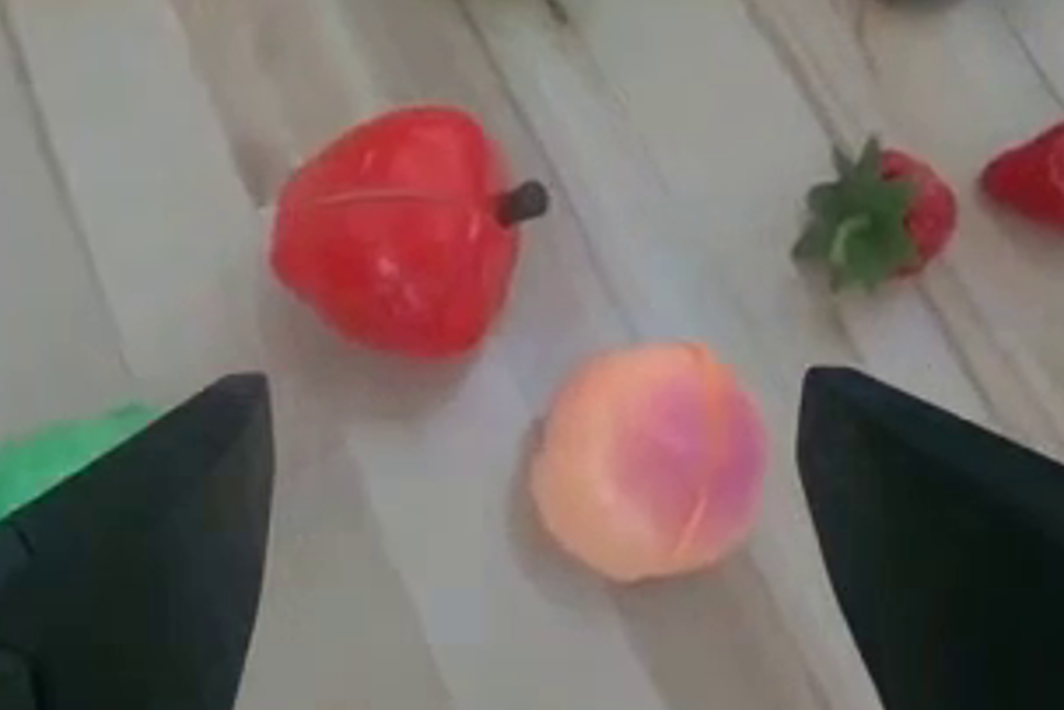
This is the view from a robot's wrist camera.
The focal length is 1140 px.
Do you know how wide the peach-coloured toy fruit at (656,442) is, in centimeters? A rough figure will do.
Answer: 5 centimeters
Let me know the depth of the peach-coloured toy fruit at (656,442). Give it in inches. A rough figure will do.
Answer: 10 inches
